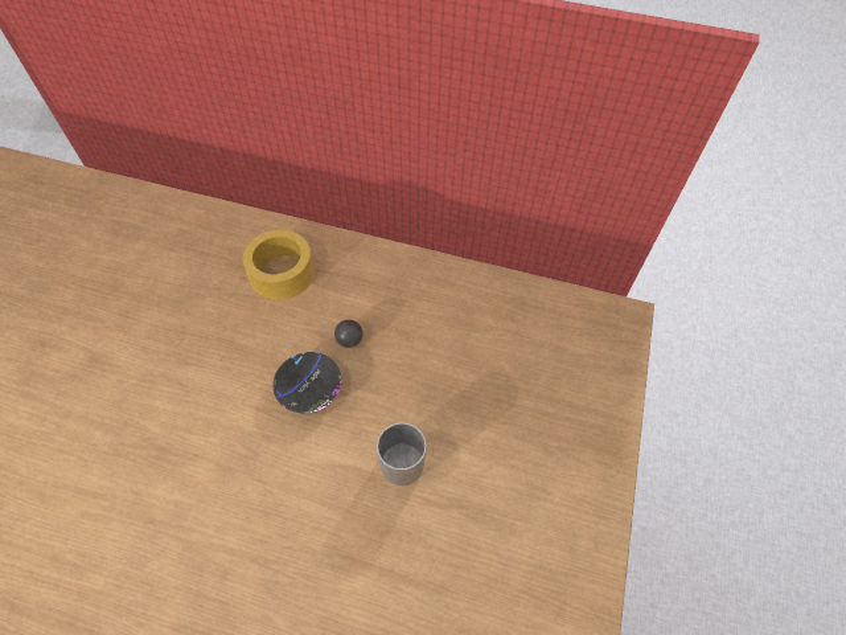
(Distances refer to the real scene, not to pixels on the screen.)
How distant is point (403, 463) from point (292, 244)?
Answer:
40.0 cm
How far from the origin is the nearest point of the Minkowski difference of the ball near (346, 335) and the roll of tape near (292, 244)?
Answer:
10.1 cm
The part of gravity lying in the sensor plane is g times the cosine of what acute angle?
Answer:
57°
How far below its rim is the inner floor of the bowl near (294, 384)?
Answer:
2.2 cm
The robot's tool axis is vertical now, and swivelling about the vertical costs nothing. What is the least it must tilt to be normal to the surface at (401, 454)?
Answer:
0°
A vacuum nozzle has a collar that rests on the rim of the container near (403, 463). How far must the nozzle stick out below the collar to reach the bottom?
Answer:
6.5 cm
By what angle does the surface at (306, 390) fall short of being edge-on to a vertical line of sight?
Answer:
90°
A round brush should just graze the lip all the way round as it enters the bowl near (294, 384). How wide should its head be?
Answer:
9.3 cm
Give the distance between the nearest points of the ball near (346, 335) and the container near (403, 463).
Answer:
15.9 cm
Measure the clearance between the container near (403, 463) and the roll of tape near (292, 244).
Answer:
29.6 cm
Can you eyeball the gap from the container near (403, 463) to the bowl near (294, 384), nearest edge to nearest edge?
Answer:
9.7 cm
